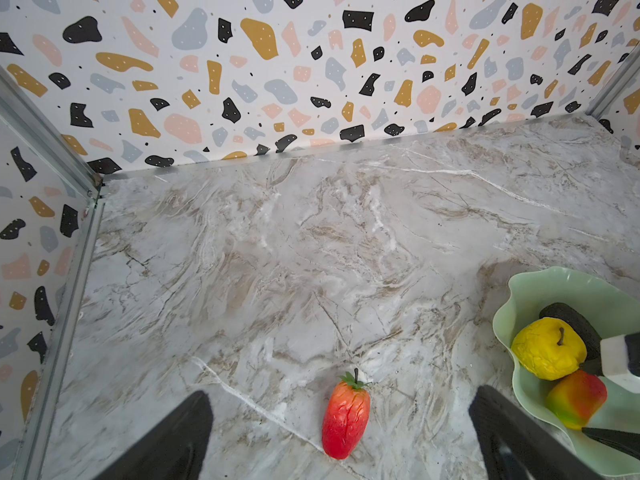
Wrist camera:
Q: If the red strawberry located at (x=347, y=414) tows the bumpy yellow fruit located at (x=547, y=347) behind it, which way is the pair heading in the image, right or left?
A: left
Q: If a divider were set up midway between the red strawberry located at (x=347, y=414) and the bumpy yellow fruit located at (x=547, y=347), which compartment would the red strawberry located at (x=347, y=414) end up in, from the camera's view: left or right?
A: left
